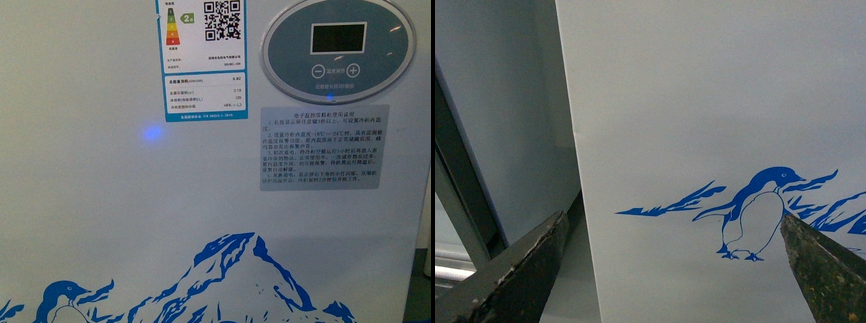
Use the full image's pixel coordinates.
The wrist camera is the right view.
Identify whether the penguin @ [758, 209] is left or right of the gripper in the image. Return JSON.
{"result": "right"}
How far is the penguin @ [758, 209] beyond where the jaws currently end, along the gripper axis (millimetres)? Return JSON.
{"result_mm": 130}
